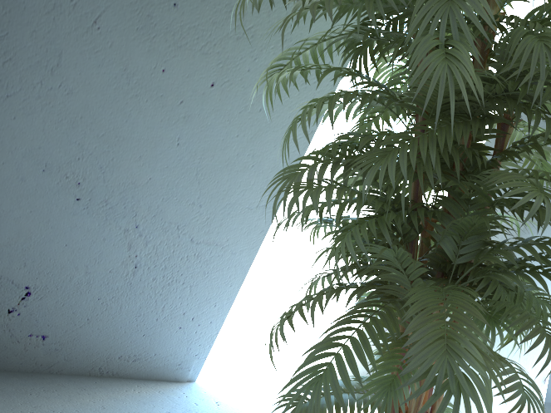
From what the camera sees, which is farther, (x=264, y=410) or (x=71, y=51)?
(x=264, y=410)

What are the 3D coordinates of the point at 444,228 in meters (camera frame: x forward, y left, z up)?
(1.59, -0.37, -0.05)

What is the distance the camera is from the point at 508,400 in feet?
5.81

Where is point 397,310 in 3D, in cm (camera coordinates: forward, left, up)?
(151, -25, -21)

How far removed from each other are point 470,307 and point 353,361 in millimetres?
255

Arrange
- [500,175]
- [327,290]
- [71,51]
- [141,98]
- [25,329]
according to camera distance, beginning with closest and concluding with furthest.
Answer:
[500,175] → [327,290] → [71,51] → [141,98] → [25,329]

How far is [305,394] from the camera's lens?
54.1 inches

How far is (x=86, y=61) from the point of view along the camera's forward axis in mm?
2249

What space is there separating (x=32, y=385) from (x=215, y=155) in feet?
4.07

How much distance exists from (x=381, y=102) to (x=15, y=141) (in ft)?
4.37

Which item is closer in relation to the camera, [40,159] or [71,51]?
[71,51]

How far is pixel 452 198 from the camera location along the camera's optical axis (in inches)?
62.5

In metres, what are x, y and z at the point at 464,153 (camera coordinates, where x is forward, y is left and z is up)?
(1.54, -0.40, 0.11)

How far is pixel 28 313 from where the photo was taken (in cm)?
293

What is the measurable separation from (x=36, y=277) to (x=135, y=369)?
70 centimetres

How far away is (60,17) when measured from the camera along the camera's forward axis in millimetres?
2147

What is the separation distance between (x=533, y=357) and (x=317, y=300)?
164 centimetres

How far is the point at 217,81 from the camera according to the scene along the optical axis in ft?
7.79

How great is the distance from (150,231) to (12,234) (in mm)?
470

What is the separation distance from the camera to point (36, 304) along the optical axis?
290 cm

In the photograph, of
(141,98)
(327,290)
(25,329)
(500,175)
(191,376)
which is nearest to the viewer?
(500,175)

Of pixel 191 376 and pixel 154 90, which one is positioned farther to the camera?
pixel 191 376

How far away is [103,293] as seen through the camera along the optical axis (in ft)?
9.60
